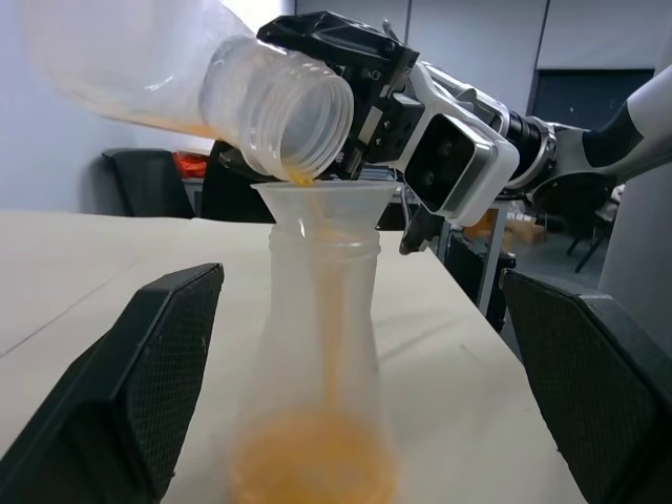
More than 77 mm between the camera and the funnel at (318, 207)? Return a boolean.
true

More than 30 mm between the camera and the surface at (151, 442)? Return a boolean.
true

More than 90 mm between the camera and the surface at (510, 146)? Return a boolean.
true

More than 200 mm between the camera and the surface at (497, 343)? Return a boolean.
true

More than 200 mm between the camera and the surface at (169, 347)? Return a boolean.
false

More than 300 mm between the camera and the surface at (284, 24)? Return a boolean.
false

